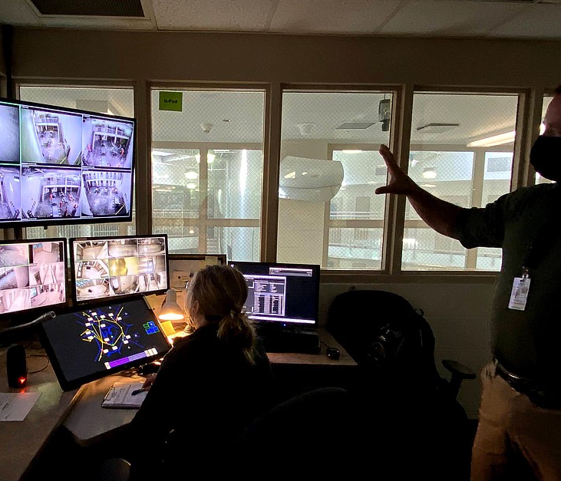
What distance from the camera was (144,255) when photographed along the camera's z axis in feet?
7.98

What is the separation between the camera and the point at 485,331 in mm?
2867

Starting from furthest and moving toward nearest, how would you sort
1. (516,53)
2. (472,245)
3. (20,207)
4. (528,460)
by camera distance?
(516,53), (20,207), (472,245), (528,460)

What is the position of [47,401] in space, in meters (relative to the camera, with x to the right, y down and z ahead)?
(-0.93, 0.65, 1.64)

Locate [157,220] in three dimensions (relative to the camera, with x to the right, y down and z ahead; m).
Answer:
(-0.90, -0.14, 3.00)

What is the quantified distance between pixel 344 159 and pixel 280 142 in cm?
52

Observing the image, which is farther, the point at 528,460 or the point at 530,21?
the point at 530,21

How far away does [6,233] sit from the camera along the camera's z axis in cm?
278

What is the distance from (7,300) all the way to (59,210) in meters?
0.53

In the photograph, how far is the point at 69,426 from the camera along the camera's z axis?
154 centimetres

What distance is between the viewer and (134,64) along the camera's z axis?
108 inches

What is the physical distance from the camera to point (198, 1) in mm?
2283

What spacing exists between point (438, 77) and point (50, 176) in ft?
8.27

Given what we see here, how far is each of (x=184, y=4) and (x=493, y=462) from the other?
2732 mm

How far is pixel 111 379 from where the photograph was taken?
189 centimetres

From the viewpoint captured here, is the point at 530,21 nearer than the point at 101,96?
Yes

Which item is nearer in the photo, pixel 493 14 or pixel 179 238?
pixel 493 14

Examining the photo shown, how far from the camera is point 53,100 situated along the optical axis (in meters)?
2.93

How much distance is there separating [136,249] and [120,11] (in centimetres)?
143

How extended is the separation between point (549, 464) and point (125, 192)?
96.3 inches

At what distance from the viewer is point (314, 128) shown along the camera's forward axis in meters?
3.03

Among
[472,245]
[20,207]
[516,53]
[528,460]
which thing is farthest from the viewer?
[516,53]

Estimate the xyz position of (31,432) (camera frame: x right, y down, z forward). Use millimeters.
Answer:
(-864, 672, 1434)
